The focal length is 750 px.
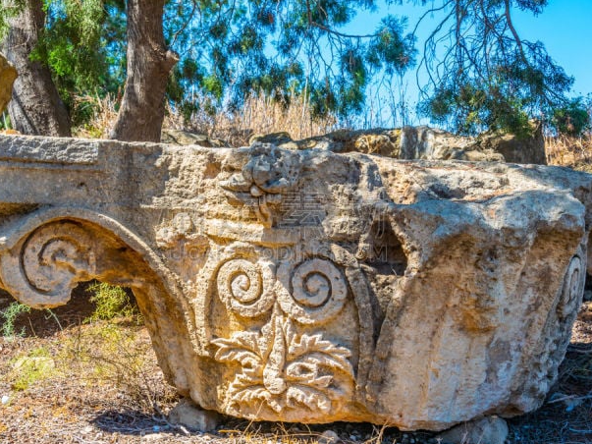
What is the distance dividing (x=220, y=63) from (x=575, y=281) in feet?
10.5

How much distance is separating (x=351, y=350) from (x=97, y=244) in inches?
44.2

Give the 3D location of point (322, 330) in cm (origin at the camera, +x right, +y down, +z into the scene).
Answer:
(10, 43, 298)

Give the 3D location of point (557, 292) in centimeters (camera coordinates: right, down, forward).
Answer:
(104, 28, 305)

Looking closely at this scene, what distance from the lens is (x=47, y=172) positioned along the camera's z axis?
9.52 feet

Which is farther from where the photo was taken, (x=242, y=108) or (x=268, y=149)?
(x=242, y=108)

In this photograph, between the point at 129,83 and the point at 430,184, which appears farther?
the point at 129,83

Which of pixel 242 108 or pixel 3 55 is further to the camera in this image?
pixel 242 108

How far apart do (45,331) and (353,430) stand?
8.50 ft

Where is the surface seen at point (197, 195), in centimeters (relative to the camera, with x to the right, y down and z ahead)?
(-40, -10, 302)

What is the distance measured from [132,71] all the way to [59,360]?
1872 millimetres

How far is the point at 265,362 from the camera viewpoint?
299 centimetres

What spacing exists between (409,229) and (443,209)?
5.6 inches

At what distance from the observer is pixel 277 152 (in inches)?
114

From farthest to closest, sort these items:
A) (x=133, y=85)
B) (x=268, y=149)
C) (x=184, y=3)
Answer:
1. (x=184, y=3)
2. (x=133, y=85)
3. (x=268, y=149)

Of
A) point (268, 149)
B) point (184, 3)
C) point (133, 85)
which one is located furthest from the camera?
point (184, 3)

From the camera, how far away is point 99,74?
4.91m

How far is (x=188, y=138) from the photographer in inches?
234

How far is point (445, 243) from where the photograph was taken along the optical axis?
2.80 metres

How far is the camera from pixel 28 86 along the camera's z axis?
18.5 feet

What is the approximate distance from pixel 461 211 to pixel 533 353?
752mm

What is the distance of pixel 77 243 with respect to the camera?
9.92 ft

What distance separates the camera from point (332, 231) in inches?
116
